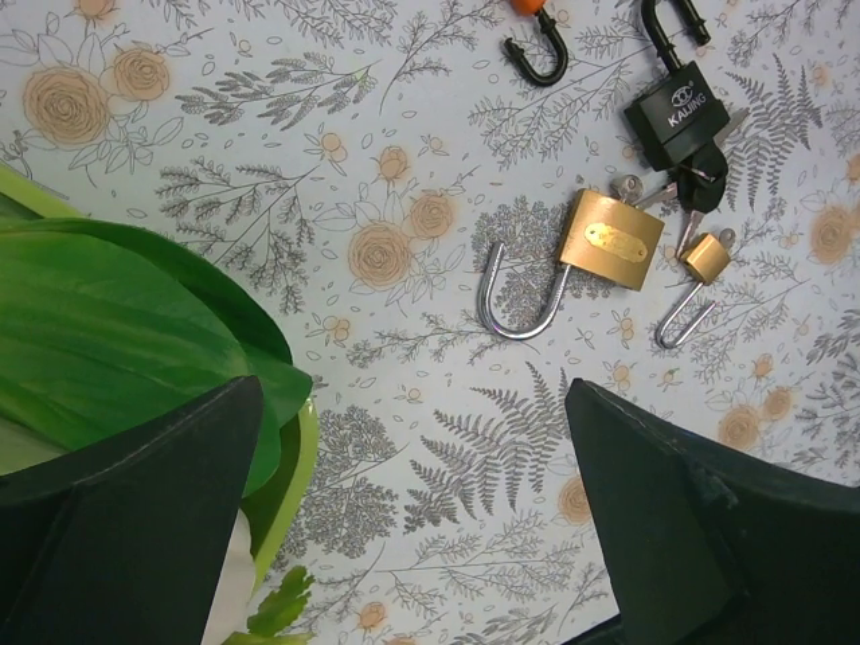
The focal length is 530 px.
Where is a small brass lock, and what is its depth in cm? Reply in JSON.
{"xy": [610, 242], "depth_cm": 34.6}
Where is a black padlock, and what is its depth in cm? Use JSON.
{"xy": [679, 117], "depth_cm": 33.3}
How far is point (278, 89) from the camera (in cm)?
29.6
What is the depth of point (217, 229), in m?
0.299
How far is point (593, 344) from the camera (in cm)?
37.5
